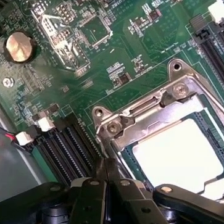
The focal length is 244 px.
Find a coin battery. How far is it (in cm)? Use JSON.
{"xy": [18, 46], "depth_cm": 16.4}
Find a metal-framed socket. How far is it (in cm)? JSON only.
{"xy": [147, 111], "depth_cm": 14.7}
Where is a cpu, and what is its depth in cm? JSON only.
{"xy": [177, 157], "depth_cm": 14.5}
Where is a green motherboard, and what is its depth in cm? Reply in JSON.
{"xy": [135, 35], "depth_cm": 14.6}
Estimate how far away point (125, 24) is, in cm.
14.7
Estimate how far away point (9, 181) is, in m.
0.156
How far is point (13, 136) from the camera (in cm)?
16.9
